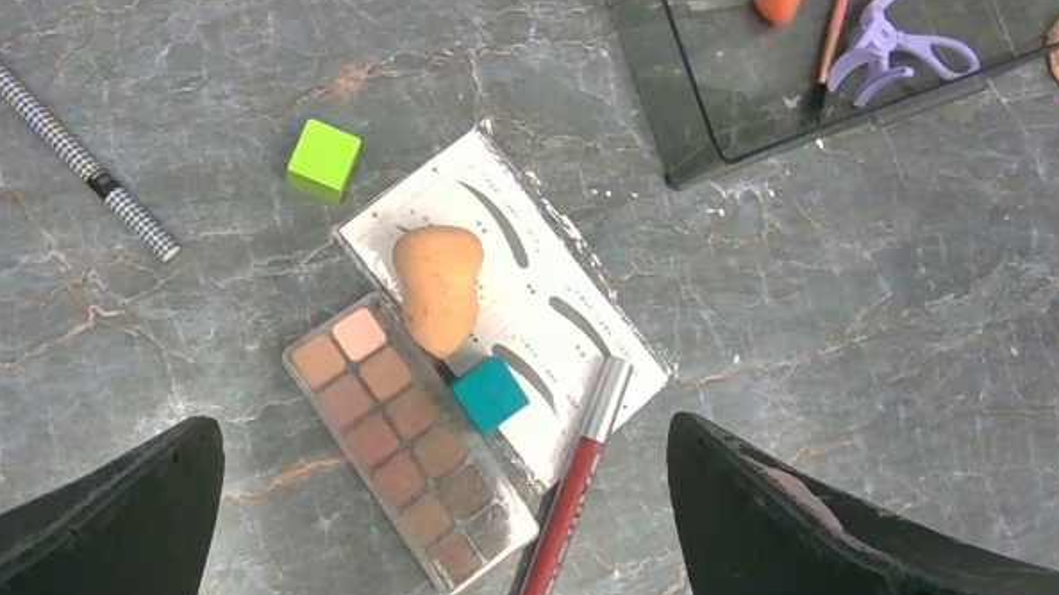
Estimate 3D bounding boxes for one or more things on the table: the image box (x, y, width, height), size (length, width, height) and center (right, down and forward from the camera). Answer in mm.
- green cube: [288, 118, 75, 86]; [27, 25, 25]; [-90, -57, 332] mm

